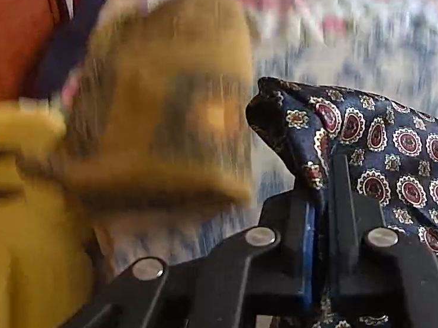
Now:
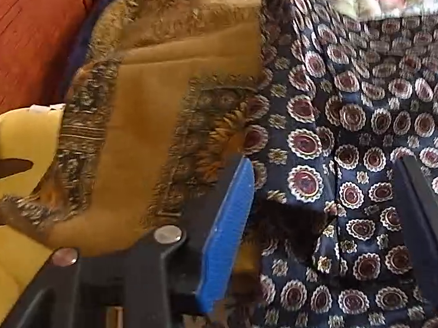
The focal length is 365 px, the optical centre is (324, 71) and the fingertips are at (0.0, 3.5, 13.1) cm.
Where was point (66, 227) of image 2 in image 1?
[80, 167]
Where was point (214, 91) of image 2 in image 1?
[190, 81]
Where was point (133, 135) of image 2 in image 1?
[129, 109]
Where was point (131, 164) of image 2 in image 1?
[128, 126]
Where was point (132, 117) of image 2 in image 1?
[129, 98]
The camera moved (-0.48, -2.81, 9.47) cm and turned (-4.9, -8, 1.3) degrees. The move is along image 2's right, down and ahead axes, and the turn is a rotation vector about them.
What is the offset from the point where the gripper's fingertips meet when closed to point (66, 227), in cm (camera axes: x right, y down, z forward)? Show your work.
Same point in image 1: (80, 167)
Lens distortion: too large to triangulate
Estimated depth ≈ 14.6 cm
Right of the camera ≈ -13.9 cm
Down from the camera ≈ 8.4 cm
Offset = (right, down, depth) − fingertips = (-13.9, 8.4, 14.6) − (0.0, 3.5, 13.1) = (-13.9, 4.9, 1.5) cm
If I closed now, would that point be between the fingertips? no
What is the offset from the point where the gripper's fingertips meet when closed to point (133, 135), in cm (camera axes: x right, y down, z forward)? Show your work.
Same point in image 1: (129, 109)
Lens distortion: too large to triangulate
Estimated depth ≈ 19.4 cm
Right of the camera ≈ -11.4 cm
Down from the camera ≈ 3.8 cm
Offset = (right, down, depth) − fingertips = (-11.4, 3.8, 19.4) − (0.0, 3.5, 13.1) = (-11.4, 0.3, 6.3) cm
If I closed now, would that point be between the fingertips? no
